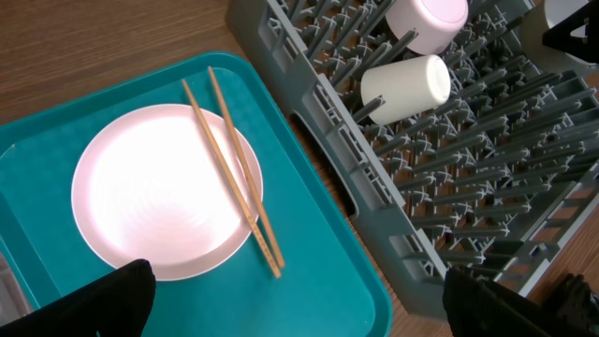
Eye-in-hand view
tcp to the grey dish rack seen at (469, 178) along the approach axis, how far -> 0.313 metres
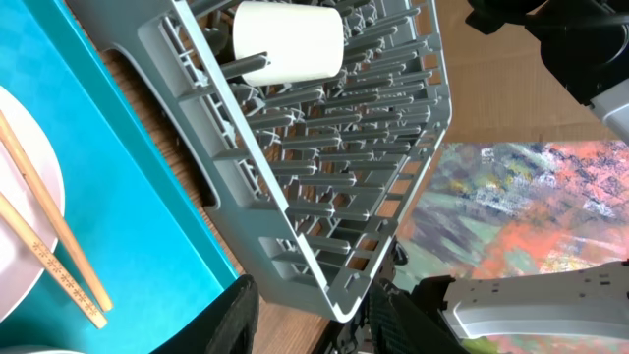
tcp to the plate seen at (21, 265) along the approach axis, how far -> 0.078 metres
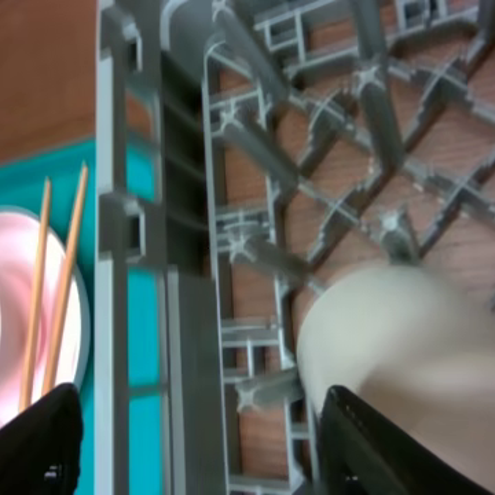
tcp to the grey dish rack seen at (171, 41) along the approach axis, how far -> 0.201 metres
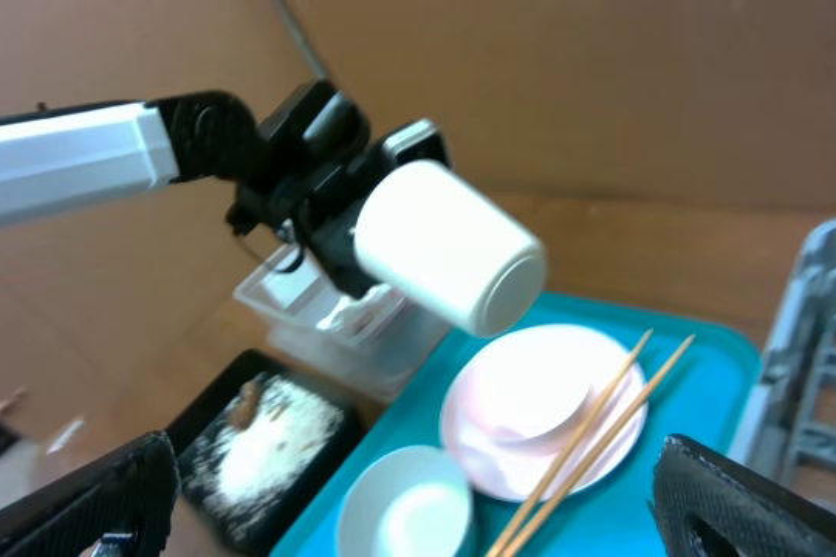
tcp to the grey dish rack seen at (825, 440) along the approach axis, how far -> 0.189 metres
